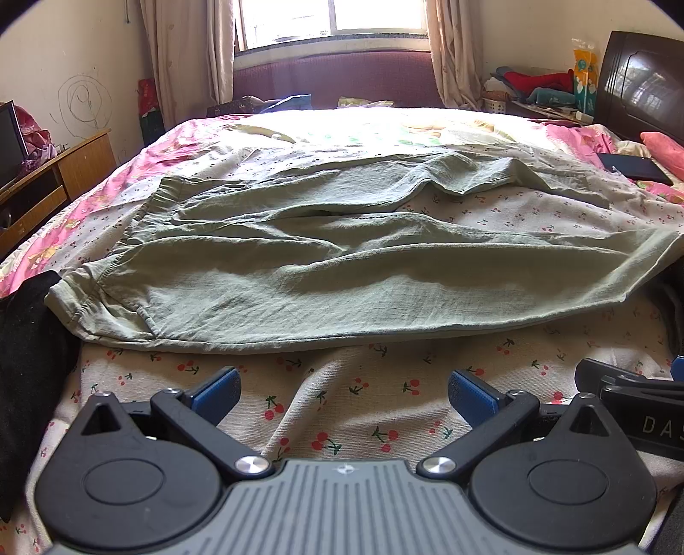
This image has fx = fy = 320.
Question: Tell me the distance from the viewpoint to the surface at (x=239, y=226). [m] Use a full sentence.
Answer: Looking through the camera, the surface at (x=239, y=226) is about 0.331 metres away.

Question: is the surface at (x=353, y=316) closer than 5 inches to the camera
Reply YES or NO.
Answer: NO.

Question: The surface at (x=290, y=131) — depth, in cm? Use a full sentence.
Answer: The range from the camera to the surface at (x=290, y=131) is 76.9 centimetres.

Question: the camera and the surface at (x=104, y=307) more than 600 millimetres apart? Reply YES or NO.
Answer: NO.

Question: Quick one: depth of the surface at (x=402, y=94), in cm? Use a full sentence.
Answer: The camera is separated from the surface at (x=402, y=94) by 172.9 centimetres.

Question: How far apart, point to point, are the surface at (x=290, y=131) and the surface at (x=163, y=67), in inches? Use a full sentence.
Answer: As the crow flies, the surface at (x=290, y=131) to the surface at (x=163, y=67) is 71.9 inches.

